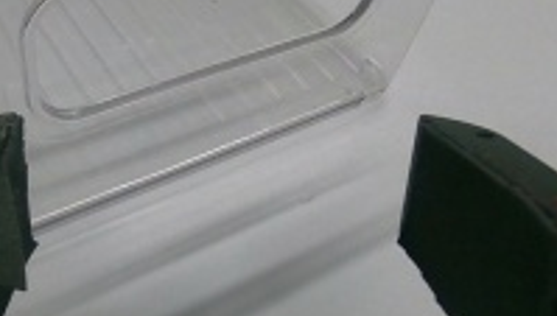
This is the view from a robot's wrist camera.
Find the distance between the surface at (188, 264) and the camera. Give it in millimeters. 149
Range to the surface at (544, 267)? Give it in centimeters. 8.0
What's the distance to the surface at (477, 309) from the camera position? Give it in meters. 0.093
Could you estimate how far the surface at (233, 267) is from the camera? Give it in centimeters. 15.2
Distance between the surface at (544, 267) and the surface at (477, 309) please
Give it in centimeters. 1.6
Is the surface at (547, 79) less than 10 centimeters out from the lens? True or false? false
